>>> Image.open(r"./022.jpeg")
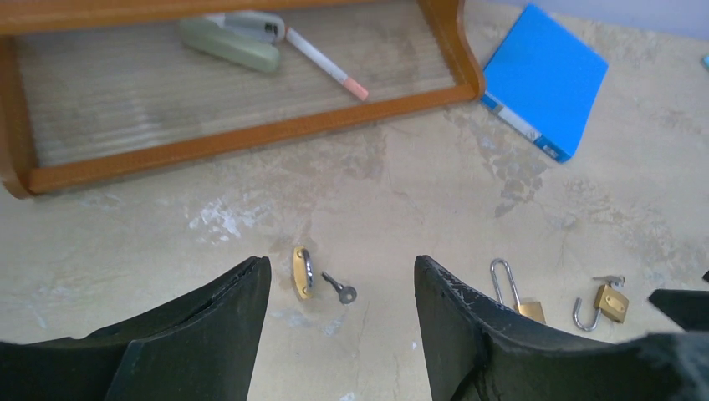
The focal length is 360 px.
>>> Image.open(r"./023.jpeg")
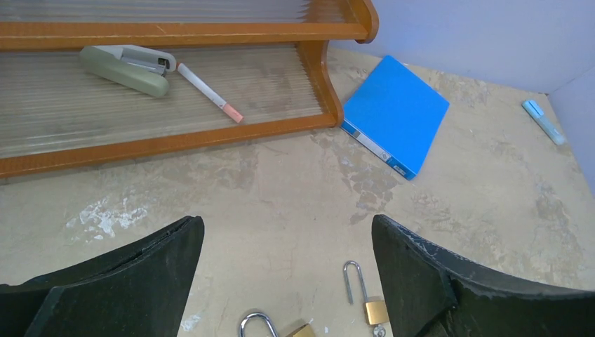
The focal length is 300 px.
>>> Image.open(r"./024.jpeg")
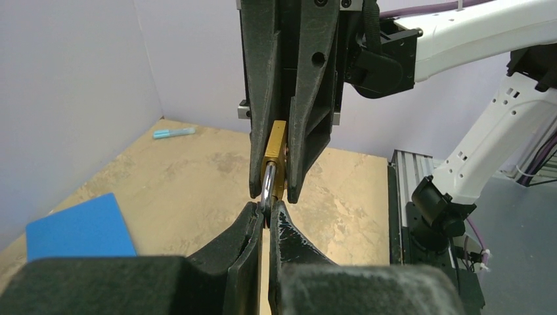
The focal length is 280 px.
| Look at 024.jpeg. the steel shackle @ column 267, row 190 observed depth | 13.2 cm |
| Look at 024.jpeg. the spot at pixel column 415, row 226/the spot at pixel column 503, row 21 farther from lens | the spot at pixel column 415, row 226 |
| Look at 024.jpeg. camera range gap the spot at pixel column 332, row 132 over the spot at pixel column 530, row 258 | 28.0 cm |
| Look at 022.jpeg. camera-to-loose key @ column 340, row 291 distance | 36.5 cm |
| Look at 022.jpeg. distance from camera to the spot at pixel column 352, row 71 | 44.4 cm |
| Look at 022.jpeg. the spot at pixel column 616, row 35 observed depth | 59.5 cm |
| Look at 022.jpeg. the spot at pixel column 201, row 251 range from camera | 34.5 cm |
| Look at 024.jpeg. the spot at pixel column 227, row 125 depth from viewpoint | 87.5 cm |
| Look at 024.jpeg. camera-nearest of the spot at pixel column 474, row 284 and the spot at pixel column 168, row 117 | the spot at pixel column 474, row 284 |
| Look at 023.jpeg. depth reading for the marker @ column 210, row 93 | 41.3 cm |
